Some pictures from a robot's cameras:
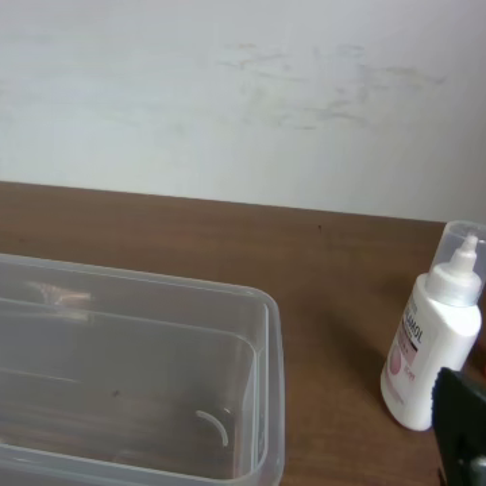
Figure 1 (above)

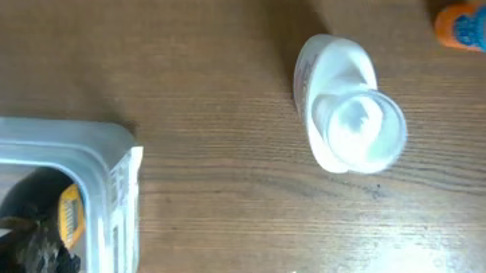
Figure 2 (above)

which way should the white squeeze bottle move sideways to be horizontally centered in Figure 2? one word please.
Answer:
left
